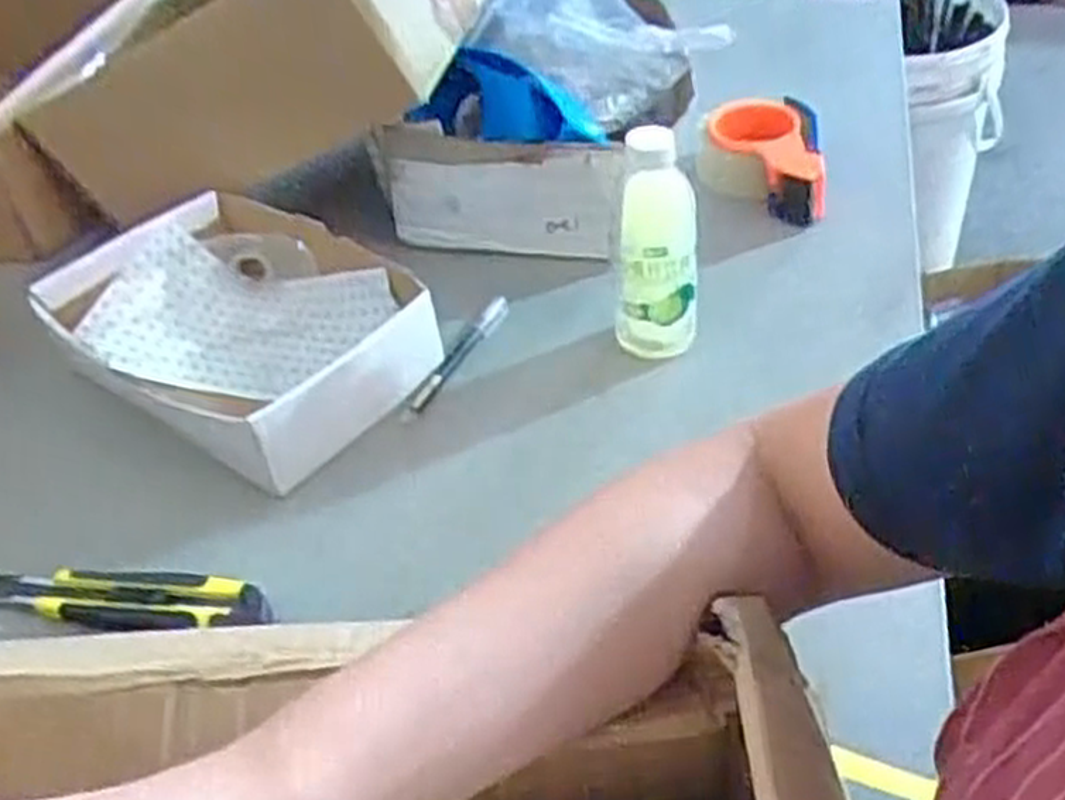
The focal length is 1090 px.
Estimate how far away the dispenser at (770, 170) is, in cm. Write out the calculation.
Edge pixels: (697, 160), (824, 161)
Actual size ~ 11.1 cm
Size in pixels = sqrt((824 - 697)**2 + (161 - 160)**2) = 127 px
Depth = focal length * actual size / size in pixels = 1090 * 11.1 / 127 = 95.3 cm
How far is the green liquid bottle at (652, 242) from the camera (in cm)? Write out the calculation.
Edge pixels: (657, 125), (657, 360)
Actual size ~ 16.0 cm
Size in pixels = 360 - 125 = 235 px
Depth = focal length * actual size / size in pixels = 1090 * 16.0 / 235 = 74.2 cm
